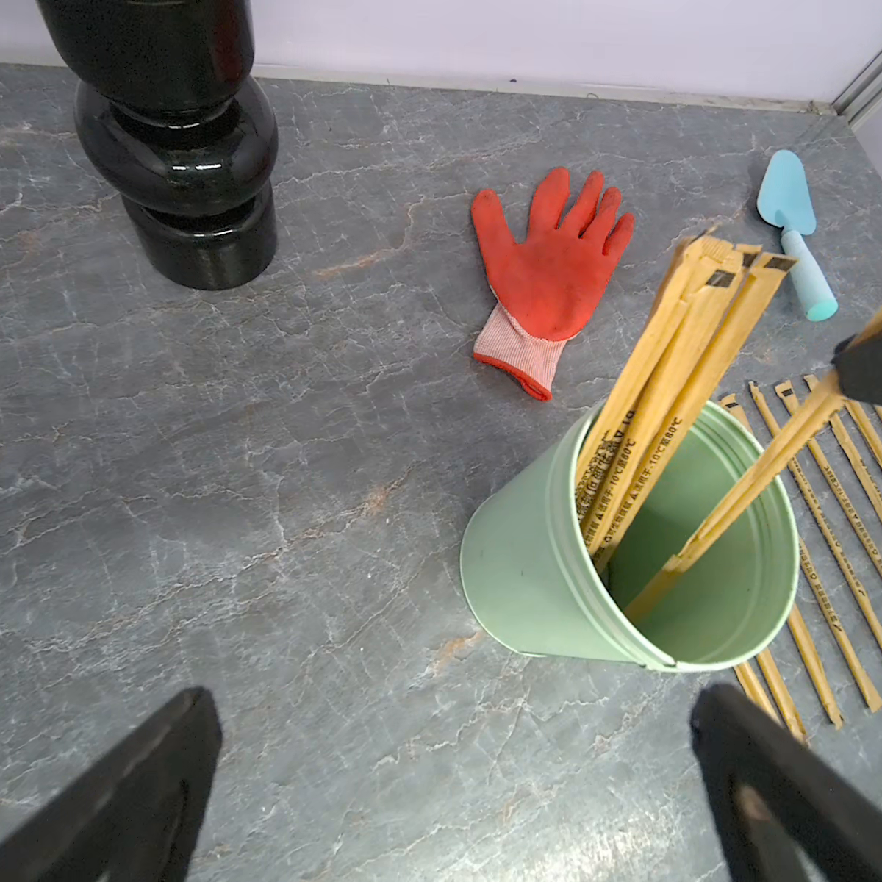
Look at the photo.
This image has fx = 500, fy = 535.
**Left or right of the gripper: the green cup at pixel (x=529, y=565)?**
Right

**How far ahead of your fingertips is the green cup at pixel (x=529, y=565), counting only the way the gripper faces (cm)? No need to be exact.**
11 cm

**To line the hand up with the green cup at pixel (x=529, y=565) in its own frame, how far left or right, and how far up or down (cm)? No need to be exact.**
Right 4 cm and down 6 cm

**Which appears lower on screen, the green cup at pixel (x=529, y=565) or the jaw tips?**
The jaw tips

